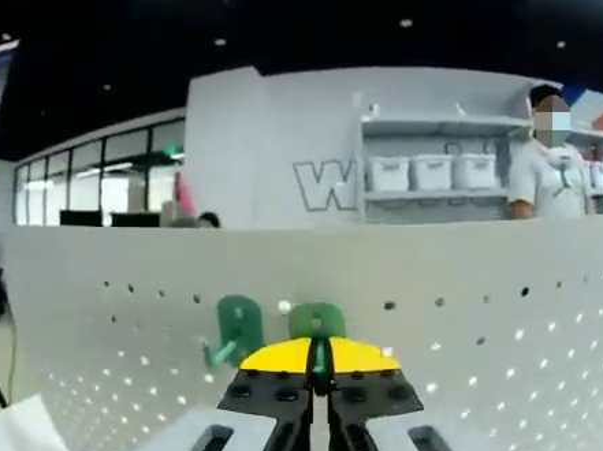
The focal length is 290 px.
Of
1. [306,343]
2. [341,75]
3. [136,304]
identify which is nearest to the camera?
[306,343]

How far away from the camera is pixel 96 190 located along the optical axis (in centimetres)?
373.1

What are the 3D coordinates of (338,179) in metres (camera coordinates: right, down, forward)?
(0.335, -0.416, 2.602)

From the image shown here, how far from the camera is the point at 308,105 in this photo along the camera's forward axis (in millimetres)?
2631

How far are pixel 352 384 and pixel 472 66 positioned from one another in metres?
3.315

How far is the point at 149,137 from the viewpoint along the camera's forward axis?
3541mm

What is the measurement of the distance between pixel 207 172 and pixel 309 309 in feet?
8.976

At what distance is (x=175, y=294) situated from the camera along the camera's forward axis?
0.499 ft

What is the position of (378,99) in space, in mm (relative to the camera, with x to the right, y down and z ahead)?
(720, -1197, 2497)

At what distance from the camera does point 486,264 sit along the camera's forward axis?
123mm

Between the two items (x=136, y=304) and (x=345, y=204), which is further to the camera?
(x=345, y=204)

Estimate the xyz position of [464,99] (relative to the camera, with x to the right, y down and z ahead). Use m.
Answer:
(1.585, -1.222, 2.314)

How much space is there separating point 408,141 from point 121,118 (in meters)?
3.913

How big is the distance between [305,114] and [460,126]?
4.702 feet

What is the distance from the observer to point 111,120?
3.524 metres

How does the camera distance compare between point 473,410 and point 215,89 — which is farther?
point 215,89

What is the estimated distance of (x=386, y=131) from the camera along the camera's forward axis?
2.165 metres

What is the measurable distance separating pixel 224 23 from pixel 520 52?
2867 mm

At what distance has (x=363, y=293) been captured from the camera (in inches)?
5.27

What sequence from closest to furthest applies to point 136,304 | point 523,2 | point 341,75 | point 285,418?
point 285,418
point 136,304
point 523,2
point 341,75

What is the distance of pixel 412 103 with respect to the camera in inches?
95.66

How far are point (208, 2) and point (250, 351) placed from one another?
8.156 ft

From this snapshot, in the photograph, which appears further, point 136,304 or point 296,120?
point 296,120
